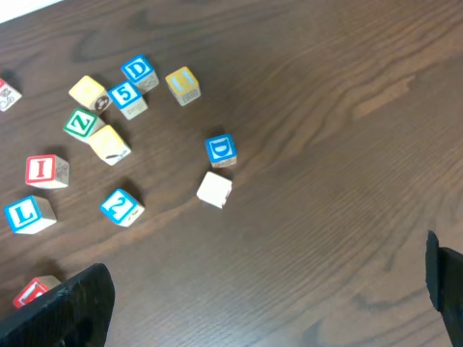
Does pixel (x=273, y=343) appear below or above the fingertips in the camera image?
below
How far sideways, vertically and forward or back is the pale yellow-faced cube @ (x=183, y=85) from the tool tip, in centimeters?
10.2 to the left, 0.8 up, 32.8 forward
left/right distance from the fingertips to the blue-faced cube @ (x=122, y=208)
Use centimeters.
15.7 to the left
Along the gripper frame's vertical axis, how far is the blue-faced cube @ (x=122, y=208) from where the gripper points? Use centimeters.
10.8 down
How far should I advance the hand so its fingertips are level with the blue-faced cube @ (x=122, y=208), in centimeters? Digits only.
22.3
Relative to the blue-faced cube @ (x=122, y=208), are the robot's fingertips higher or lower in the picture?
lower
